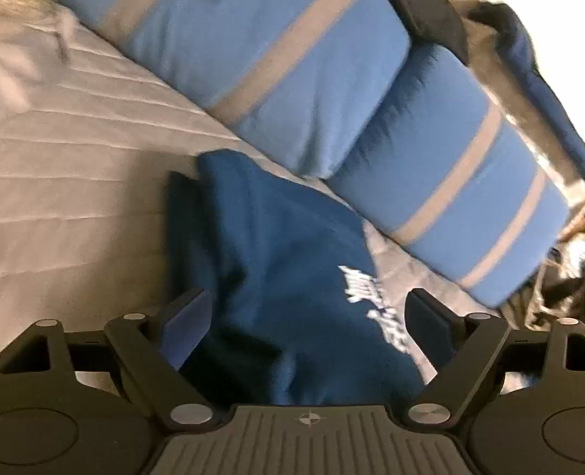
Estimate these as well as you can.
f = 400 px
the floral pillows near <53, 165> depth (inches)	no floral pillows in view
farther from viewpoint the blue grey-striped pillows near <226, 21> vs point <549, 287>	point <549, 287>
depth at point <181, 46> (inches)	19
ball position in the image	no ball in this image
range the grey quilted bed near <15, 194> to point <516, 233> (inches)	34
